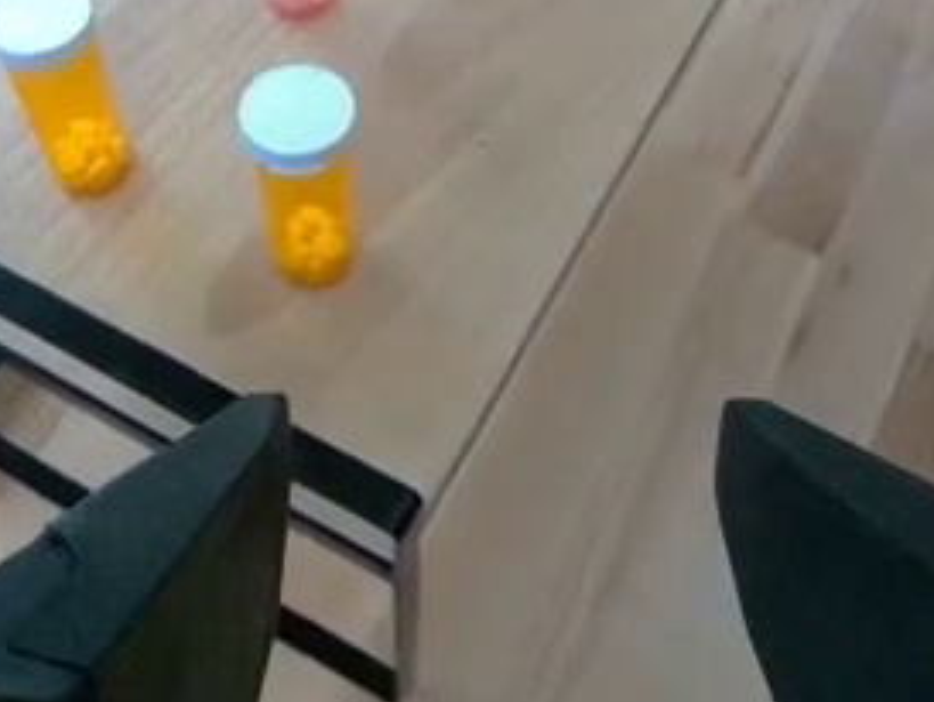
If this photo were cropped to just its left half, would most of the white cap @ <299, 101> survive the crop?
Yes

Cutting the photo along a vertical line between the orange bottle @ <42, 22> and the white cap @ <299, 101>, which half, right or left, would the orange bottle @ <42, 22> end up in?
Left

